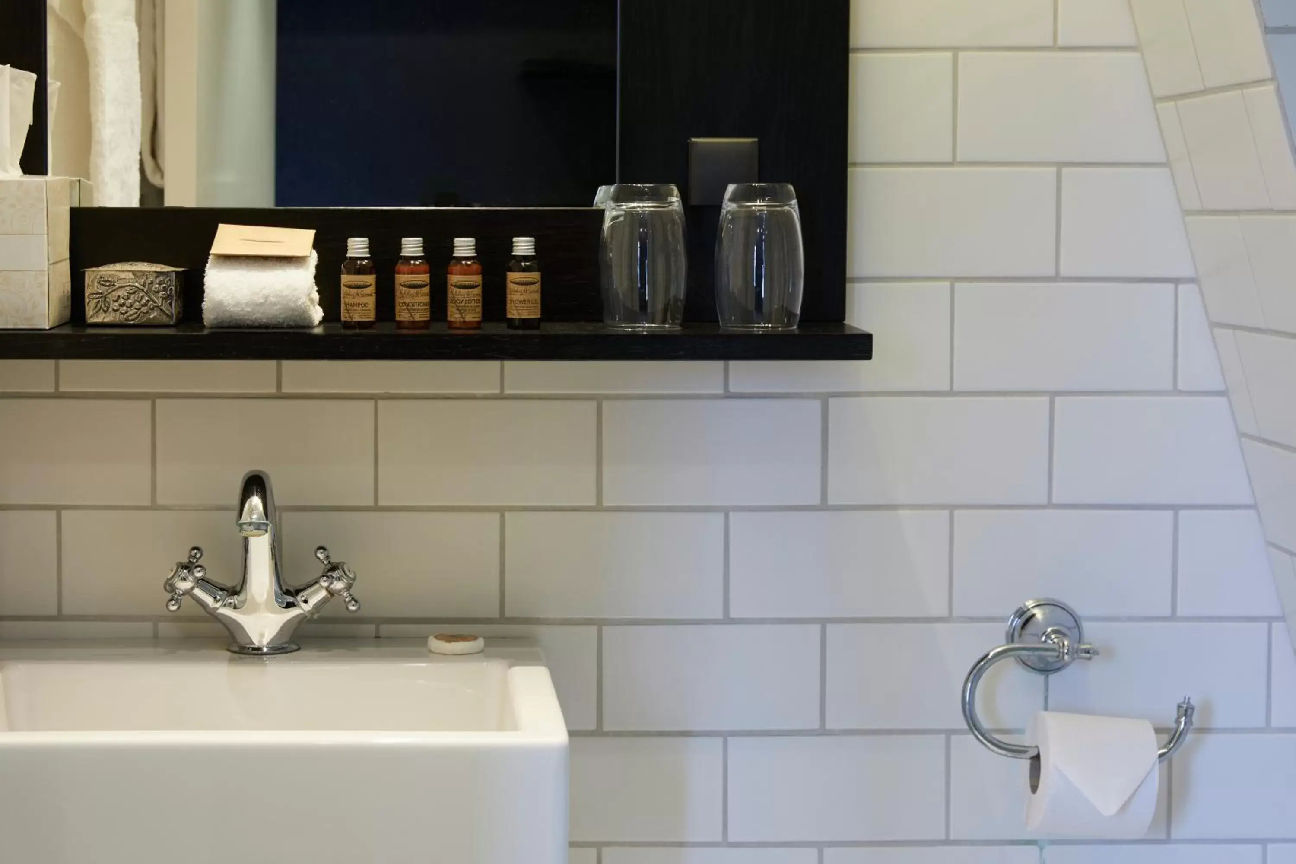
Prompt: From the camera, how far is the drinking glass at (760, 258)? I need it in metres.
Response: 1.69 m

Prompt: Planning a pinch grasp on the drinking glass at (760, 258): how wide is it? I need it in metres.
Response: 0.07 m

Prompt: Exceeds 0.089 m in width: the chrome toilet paper holder? Reply YES or NO.
Response: YES

Prompt: Determine the physical width of the amber glass bottle at (412, 287). I need it in metres.
Response: 0.03 m

Prompt: How wide do my fingers need to spread to hold the toilet paper roll? I need it in metres.
Response: 0.10 m

Prompt: Tell me how long the decorative metal box at (134, 294) is, end to end. I need it in metres.
Response: 0.08 m

Prompt: Actual length of the drinking glass at (760, 258), please. I need it in metres.
Response: 0.12 m

Prompt: How long would the folded white towel be if I held it up to a ruler? I need it in metres.
Response: 0.09 m

